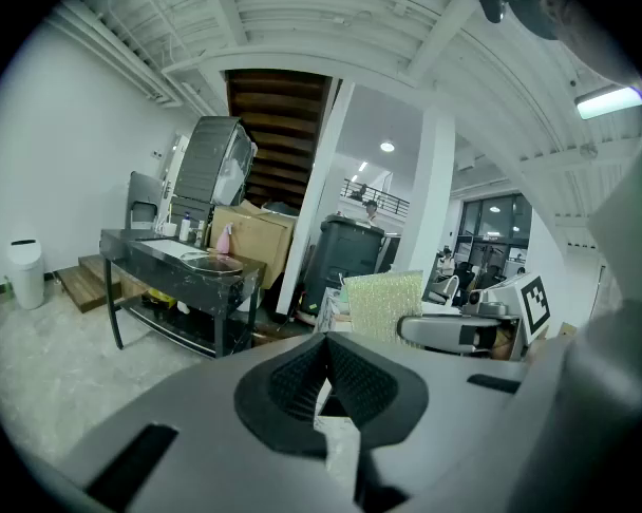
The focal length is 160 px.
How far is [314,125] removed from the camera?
1.73m

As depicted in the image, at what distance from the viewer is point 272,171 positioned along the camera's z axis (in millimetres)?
2454

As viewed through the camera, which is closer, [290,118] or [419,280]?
[419,280]

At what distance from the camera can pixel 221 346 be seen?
1.907ft

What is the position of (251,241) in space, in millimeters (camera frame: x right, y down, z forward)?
(-456, -101, 1001)

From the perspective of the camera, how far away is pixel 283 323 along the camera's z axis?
128.7 centimetres

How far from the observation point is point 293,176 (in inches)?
98.08

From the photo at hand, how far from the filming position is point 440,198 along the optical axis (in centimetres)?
100.9

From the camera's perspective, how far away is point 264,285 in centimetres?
107.4

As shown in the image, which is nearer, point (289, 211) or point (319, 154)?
point (319, 154)

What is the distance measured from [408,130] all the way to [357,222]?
2171 millimetres

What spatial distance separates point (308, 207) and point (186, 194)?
1.17 meters

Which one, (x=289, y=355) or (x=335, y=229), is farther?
(x=335, y=229)

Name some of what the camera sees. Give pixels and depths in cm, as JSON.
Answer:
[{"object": "lid", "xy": [211, 262], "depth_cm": 70.4}]

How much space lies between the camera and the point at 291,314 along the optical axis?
1.39 metres

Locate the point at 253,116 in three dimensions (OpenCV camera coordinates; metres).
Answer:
(-0.902, -1.889, 1.644)

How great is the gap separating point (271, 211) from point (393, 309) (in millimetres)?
1897

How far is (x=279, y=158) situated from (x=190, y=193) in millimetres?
1500
